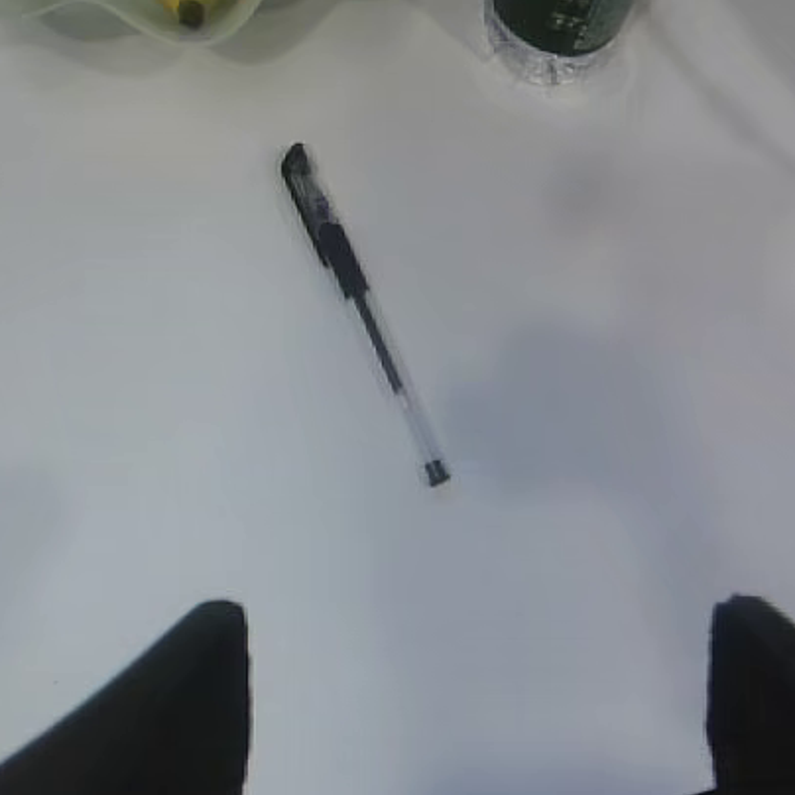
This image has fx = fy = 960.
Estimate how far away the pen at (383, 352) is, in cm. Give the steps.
True size ≈ 14.8 cm
Endpoints: (288, 152), (445, 481)
Size in the image = √((445 − 288)² + (481 − 152)²) = 365 px
Distance = focal length × true size / size in the image = 960 × 14.8 / 365 = 38.9 cm
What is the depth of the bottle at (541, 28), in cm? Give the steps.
True size ≈ 5.6 cm
Endpoints: (489, 28), (620, 28)
Size in the image = 620 − 489 = 131 px
Distance = focal length × true size / size in the image = 960 × 5.6 / 131 = 41.0 cm
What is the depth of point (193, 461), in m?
0.363
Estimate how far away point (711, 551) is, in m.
0.385
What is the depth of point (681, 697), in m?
0.369
